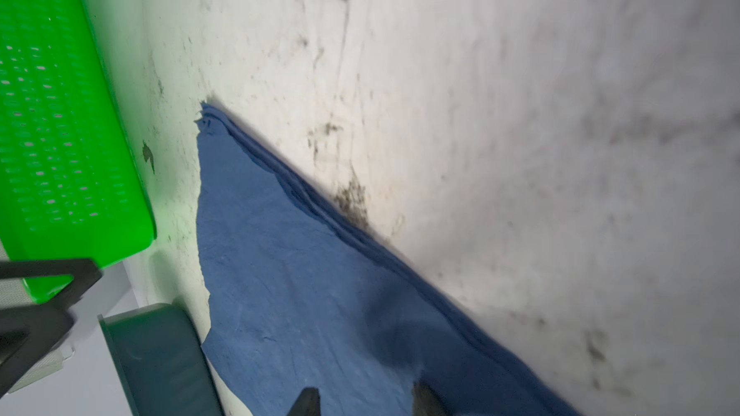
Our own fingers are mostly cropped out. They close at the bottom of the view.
[request] Question for the scene: gripper goes 10 cm ahead in its facing direction — is the green plastic basket seen at x=54, y=173 still beyond it?
[reply] yes
[request] Figure out whether the green plastic basket seen at x=54, y=173 lies left or right of the hand.
[reply] left
